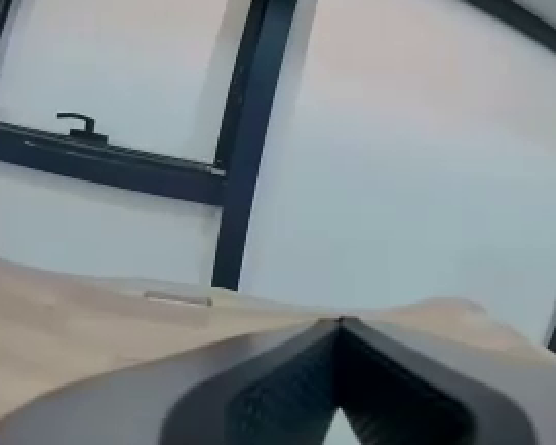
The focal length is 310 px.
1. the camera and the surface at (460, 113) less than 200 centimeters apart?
Yes.
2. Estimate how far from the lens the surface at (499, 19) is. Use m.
0.741 meters.
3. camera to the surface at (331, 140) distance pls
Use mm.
809 millimeters.
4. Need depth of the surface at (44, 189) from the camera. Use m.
0.721 meters.
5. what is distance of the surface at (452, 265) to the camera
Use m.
0.970 meters.
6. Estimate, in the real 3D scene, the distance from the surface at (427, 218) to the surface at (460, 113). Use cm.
35.6 centimeters.
